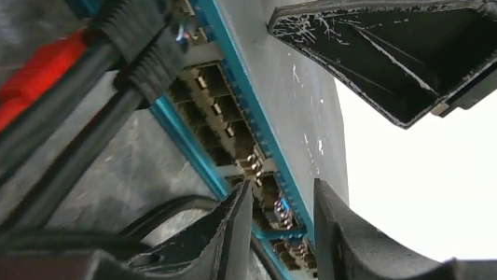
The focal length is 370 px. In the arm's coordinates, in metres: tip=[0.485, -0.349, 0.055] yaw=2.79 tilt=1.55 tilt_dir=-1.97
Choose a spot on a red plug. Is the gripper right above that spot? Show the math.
Red plug: pixel (53, 59)
Going straight down, the gripper lands at: (191, 202)
Offset right in the picture ≈ -0.087 m
Offset up in the picture ≈ -0.006 m (as if seen from straight overhead; perspective puts the point's pixel above the landing spot)
Picture right, in the arm's axes = (cos(yaw), sin(yaw)) = (cos(2.79), sin(2.79)) = (-0.939, 0.344)
Picture up, in the arm's axes = (-sin(yaw), cos(yaw)) = (-0.344, -0.939)
Move = offset right × picture right + offset up × picture up = -0.087 × (-0.939, 0.344) + (-0.006) × (-0.344, -0.939) = (0.084, -0.024) m
Goal = tip + move = (0.485, -0.349) + (0.084, -0.024) = (0.569, -0.373) m
Distance to move = √(0.084² + (-0.024)²) = 0.087 m
Lined up (within 0.02 m)? 0.087 ≥ 0.02, so no
